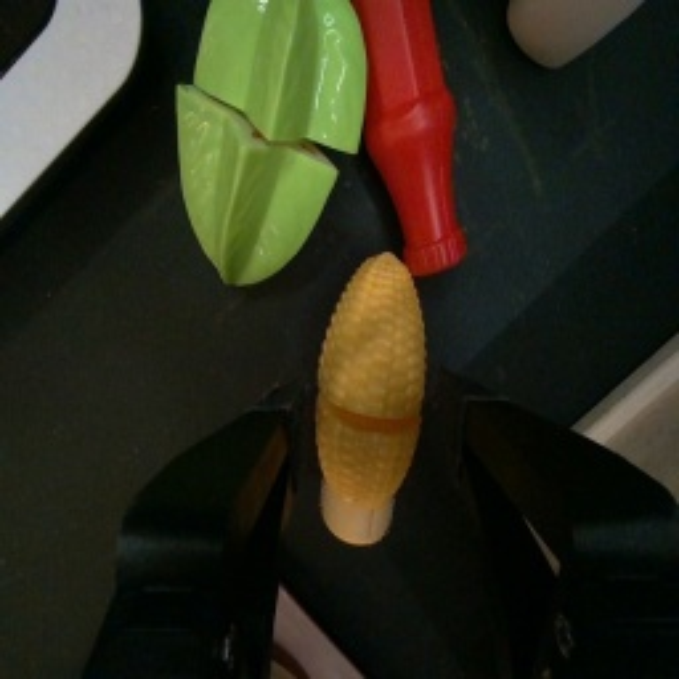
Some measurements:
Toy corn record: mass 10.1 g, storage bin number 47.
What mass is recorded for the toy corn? 10.1 g
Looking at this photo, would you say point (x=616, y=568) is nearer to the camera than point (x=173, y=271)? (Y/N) Y.
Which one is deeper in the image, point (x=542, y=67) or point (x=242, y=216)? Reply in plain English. As for point (x=242, y=216) and point (x=542, y=67), the farther away is point (x=542, y=67).
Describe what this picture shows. A toy ear of corn lies between two black gripper fingers on a dark surface, with a glossy green toy in two pieces and a red bottle-shaped object beyond it.
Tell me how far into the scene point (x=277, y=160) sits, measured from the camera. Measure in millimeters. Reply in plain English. The camera sees point (x=277, y=160) at a depth of 121mm.
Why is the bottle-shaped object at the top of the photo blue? It isn't blue; the bottle-shaped object is red.
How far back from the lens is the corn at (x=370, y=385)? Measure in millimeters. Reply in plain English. Seen from the camera, the corn at (x=370, y=385) lies at a depth of 134mm.
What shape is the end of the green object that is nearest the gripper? It narrows to a blunt, rounded point.
